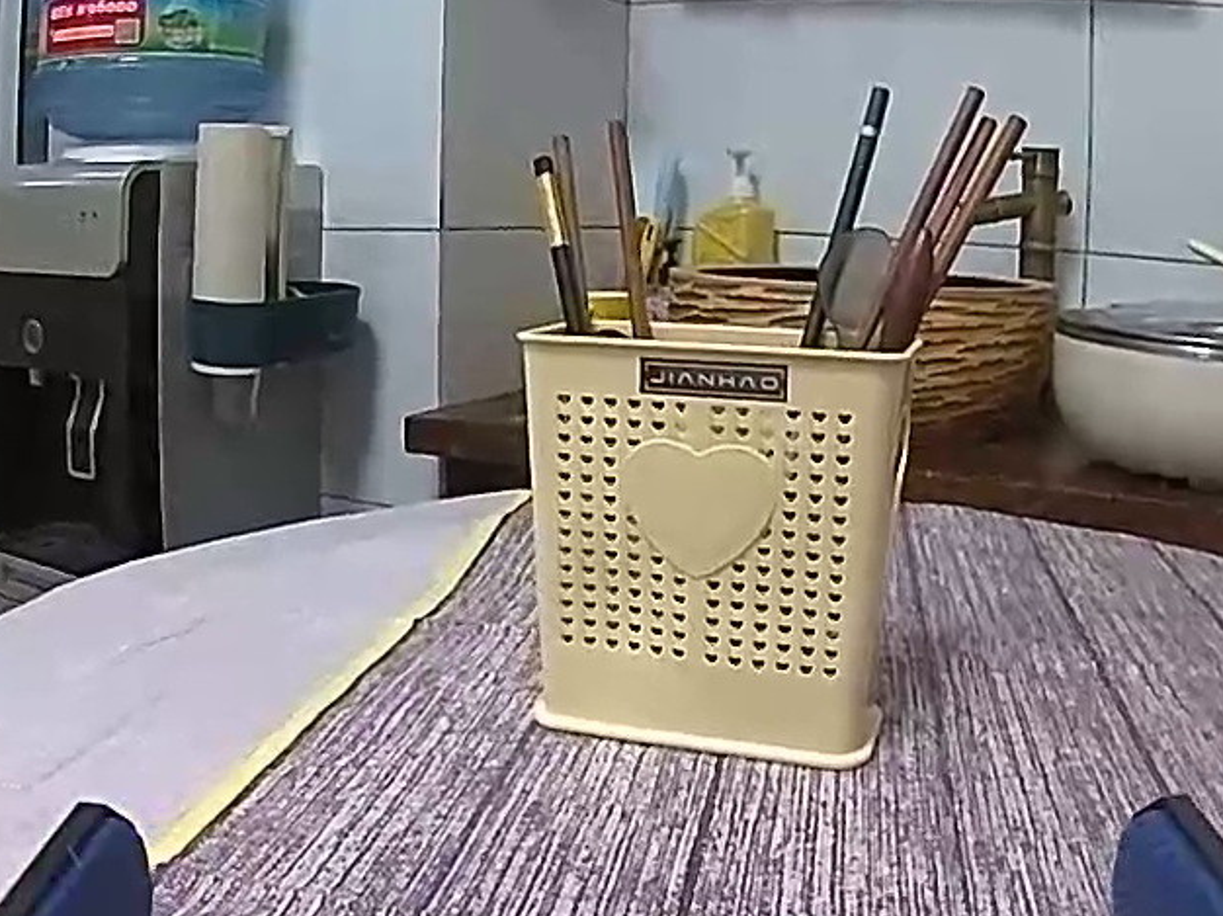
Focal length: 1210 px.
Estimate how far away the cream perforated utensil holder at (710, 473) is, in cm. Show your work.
True size ≈ 13.0 cm
Opposite edges: (537, 523), (887, 554)
Size in pixels = sqrt((887 - 537)^2 + (554 - 523)^2) = 351 px
Distance = focal length * true size / size in pixels = 1210 * 13.0 / 351 = 44.8 cm
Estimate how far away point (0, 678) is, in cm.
47.7
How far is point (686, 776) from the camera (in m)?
0.426
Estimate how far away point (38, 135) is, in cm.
127.6
